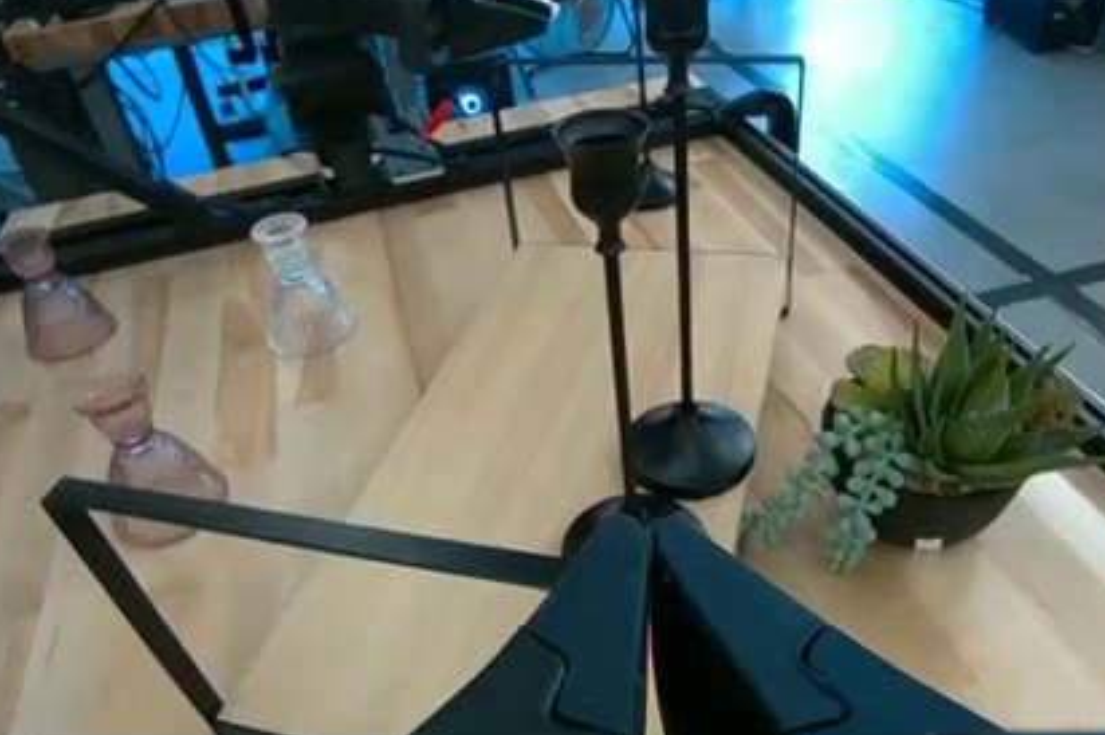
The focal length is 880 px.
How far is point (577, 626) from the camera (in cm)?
7.5
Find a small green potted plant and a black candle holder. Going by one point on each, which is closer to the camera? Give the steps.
Small green potted plant: pixel (948, 425), depth ~ 39.3 cm
Black candle holder: pixel (693, 435), depth ~ 44.4 cm
Compare the depths: 39.3 < 44.4
Closer to the camera: small green potted plant
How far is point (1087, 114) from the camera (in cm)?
276.8
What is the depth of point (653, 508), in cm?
42.3
